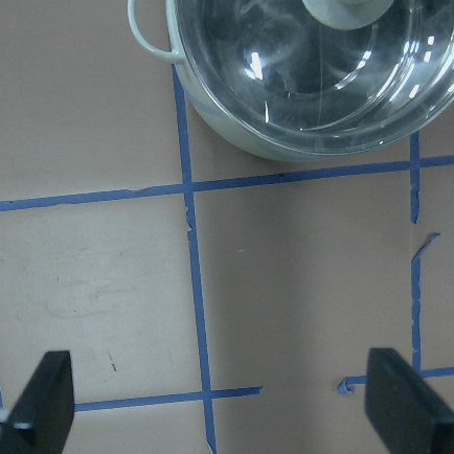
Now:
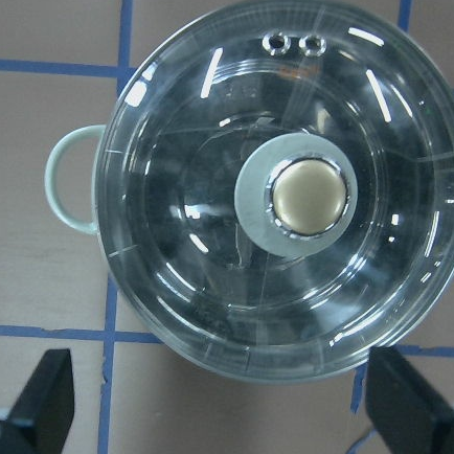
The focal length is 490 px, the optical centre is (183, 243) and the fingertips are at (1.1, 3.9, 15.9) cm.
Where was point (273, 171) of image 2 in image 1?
out of view
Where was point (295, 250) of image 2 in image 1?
[355, 22]
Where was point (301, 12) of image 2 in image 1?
out of view
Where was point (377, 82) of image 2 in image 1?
out of view
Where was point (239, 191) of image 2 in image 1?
out of view
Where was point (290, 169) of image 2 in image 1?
out of view
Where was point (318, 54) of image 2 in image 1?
out of view
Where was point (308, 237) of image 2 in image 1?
out of view
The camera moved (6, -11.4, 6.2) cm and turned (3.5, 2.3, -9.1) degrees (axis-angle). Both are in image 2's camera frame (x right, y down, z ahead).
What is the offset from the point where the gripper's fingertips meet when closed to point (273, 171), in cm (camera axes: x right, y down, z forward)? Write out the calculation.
Same point in image 1: out of view, so can't triangulate
Depth by eye ≈ 25.5 cm
Right of the camera = (x - centre x) * depth / focal length = (273 - 183) * 25.5 / 490 = 4.7 cm
Down from the camera = (y - centre y) * depth / focal length = (171 - 243) * 25.5 / 490 = -3.7 cm
Offset = (right, down, depth) - fingertips = (4.7, -3.7, 25.5) - (1.1, 3.9, 15.9) = (3.6, -7.6, 9.6) cm
Between the fingers? no
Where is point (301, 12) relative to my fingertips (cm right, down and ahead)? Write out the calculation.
Same point in image 1: out of view, so can't triangulate
Depth by eye ≈ 30.0 cm
Right of the camera = (x - centre x) * depth / focal length = (301 - 183) * 30.0 / 490 = 7.2 cm
Down from the camera = (y - centre y) * depth / focal length = (12 - 243) * 30.0 / 490 = -14.1 cm
Offset = (right, down, depth) - fingertips = (7.2, -14.1, 30.0) - (1.1, 3.9, 15.9) = (6.1, -18.0, 14.1) cm
Between the fingers? no
